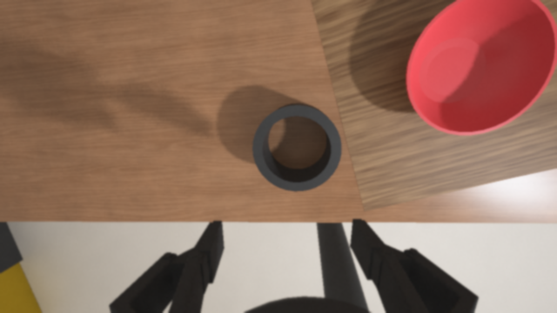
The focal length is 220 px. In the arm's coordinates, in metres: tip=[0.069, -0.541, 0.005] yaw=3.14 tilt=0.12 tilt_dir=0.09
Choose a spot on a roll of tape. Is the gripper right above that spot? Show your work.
Roll of tape: at (297, 175)
Spot straight below the gripper: (292, 184)
Offset right in the picture ≈ 0.005 m
Offset up in the picture ≈ 0.002 m
Picture right, in the arm's axes = (cos(yaw), sin(yaw)) = (cos(3.14), sin(3.14)) = (-1.000, 0.002)
Picture up, in the arm's axes = (-sin(yaw), cos(yaw)) = (-0.002, -1.000)
Move = offset right * picture right + offset up * picture up = 0.005 * (-1.000, 0.002) + 0.002 * (-0.002, -1.000) = (-0.005, -0.002) m
Goal = tip + move = (0.069, -0.541) + (-0.005, -0.002) = (0.064, -0.543) m
Length of the move = sqrt((-0.005)^2 + (-0.002)^2) = 0.005 m
Lined up (within 0.02 m)? 0.005 < 0.02, so yes
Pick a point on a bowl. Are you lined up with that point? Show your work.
Bowl: at (481, 64)
Spot straight below the gripper: (292, 184)
Offset right in the picture ≈ 0.203 m
Offset up in the picture ≈ 0.129 m
Picture right, in the arm's axes = (cos(yaw), sin(yaw)) = (cos(3.14), sin(3.14)) = (-1.000, 0.002)
Picture up, in the arm's axes = (-sin(yaw), cos(yaw)) = (-0.002, -1.000)
Move = offset right * picture right + offset up * picture up = 0.203 * (-1.000, 0.002) + 0.129 * (-0.002, -1.000) = (-0.203, -0.129) m
Goal = tip + move = (0.069, -0.541) + (-0.203, -0.129) = (-0.134, -0.670) m
Length of the move = sqrt((-0.203)^2 + (-0.129)^2) = 0.241 m
Lined up (within 0.02 m)? 0.241 >= 0.02, so no
